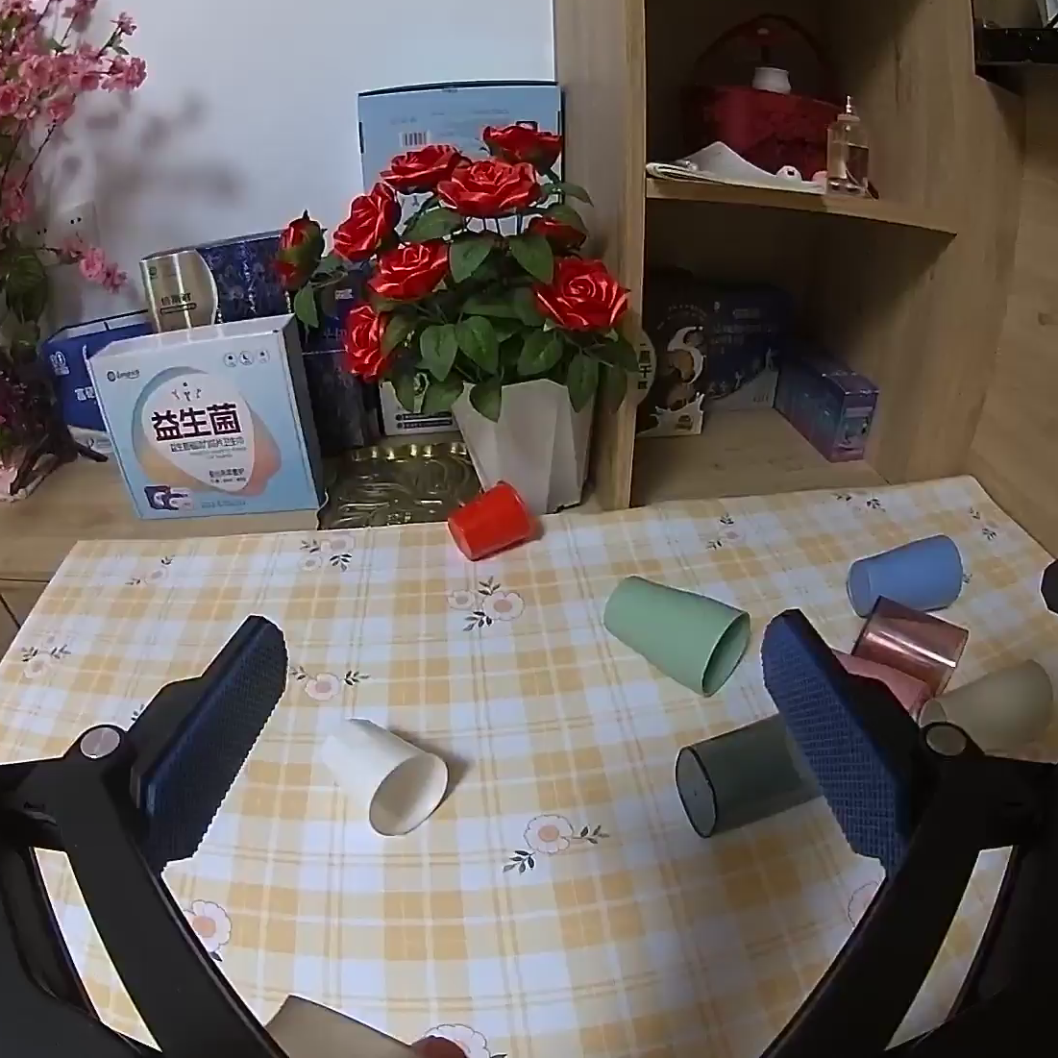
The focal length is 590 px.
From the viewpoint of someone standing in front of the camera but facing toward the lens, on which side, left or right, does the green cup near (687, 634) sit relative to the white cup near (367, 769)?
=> left
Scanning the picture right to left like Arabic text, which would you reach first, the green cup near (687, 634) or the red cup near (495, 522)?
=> the green cup
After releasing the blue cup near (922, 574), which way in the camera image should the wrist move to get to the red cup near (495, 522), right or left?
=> left
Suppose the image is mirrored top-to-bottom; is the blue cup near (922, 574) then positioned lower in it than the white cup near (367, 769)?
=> yes
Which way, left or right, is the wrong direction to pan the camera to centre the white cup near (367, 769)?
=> right
